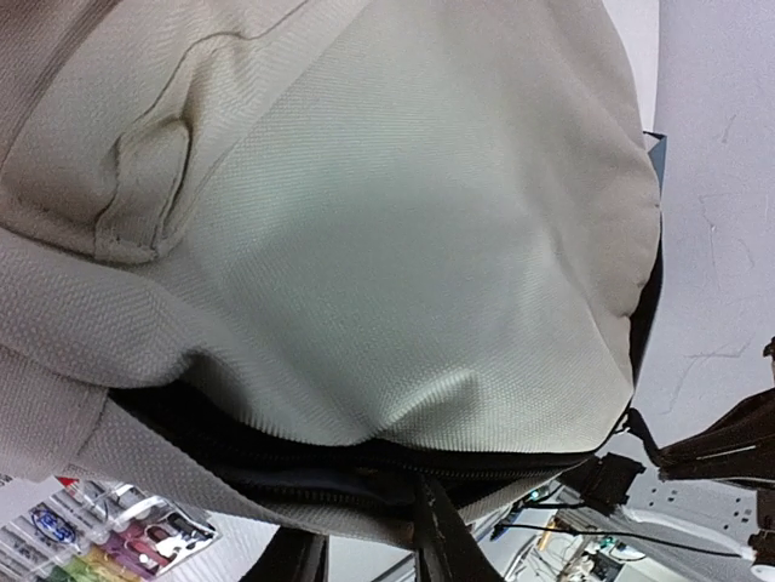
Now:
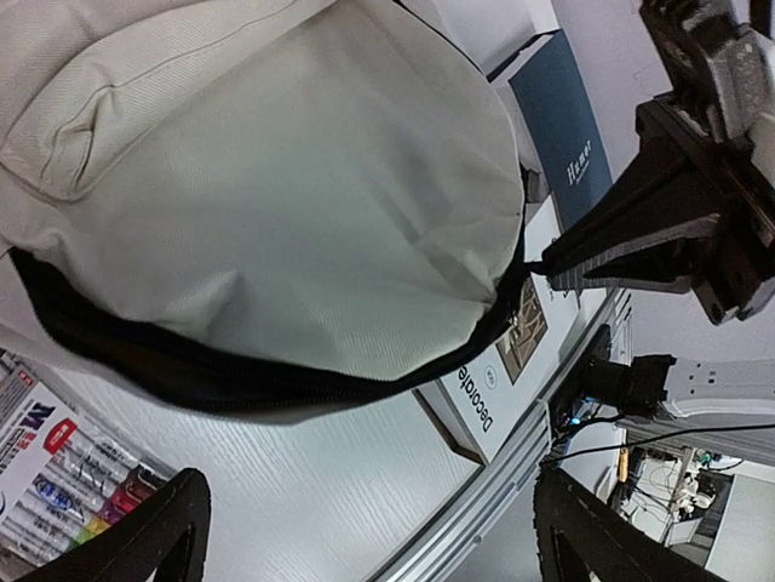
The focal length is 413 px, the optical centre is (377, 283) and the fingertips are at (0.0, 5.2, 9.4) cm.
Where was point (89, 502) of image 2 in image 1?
[93, 535]
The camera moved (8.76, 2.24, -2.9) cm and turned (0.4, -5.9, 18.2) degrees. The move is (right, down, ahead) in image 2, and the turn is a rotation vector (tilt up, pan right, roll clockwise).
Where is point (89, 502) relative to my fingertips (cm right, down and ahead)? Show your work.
Match in image 1: (93, 535)
Lens distortion: too large to triangulate
Depth by eye ≈ 16.5 cm
Right of the camera ≈ -15.7 cm
Down from the camera ≈ 11.9 cm
Offset = (right, down, depth) - fingertips = (-15.7, 11.9, 16.5) - (0.0, 5.2, 9.4) = (-15.7, 6.7, 7.1) cm
Is that point where the fingertips would close? no
